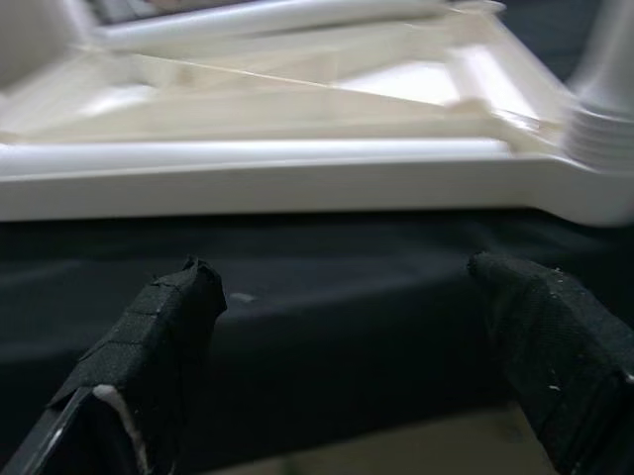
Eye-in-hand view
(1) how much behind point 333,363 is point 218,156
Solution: 4.7 centimeters.
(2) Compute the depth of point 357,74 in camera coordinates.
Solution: 35.4 centimeters.
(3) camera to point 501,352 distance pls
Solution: 8.8 centimeters.
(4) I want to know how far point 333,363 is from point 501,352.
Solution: 9.4 centimeters.
